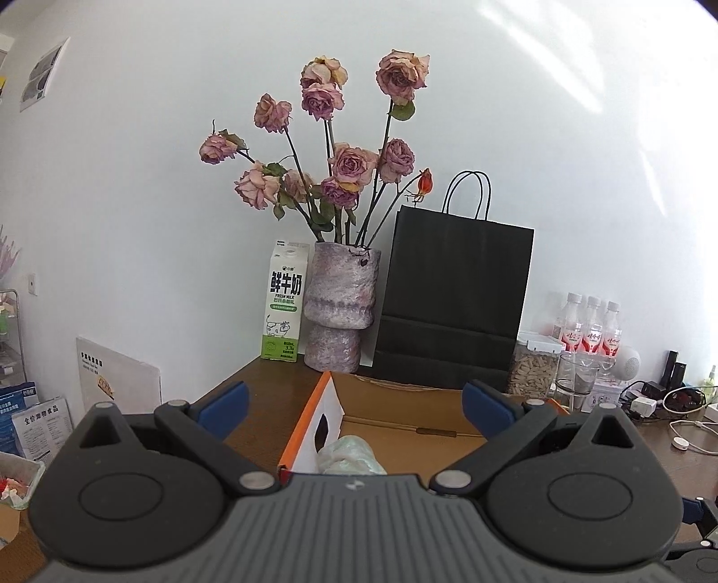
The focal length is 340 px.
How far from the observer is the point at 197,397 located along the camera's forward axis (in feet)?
2.668

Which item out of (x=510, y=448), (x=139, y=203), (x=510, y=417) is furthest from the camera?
(x=139, y=203)

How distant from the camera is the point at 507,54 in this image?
1.978ft

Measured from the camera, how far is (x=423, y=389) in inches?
17.23

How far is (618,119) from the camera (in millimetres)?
578

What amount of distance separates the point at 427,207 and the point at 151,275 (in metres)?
0.730

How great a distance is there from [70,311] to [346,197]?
3.528 ft

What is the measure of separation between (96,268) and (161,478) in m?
1.109

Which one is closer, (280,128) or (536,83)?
(280,128)

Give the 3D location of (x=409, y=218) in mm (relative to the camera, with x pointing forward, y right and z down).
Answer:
(592, 96, -148)

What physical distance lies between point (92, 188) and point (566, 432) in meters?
1.242

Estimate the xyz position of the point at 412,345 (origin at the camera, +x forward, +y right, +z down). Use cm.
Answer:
(60.3, 10.2, 8.2)

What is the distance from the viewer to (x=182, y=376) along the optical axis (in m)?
0.813

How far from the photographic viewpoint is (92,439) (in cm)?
6.5

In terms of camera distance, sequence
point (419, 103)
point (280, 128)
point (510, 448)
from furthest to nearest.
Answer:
1. point (419, 103)
2. point (280, 128)
3. point (510, 448)

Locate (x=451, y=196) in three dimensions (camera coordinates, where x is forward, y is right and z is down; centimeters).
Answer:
(62.4, 18.7, -20.5)

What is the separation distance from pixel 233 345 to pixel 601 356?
0.877 metres

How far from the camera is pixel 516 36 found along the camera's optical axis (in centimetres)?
58.9

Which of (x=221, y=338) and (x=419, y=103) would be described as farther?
(x=221, y=338)

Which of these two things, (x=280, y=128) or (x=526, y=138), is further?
(x=526, y=138)

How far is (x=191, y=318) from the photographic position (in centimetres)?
78.7

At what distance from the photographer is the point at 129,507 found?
0.042 meters

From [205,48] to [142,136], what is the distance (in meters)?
0.320
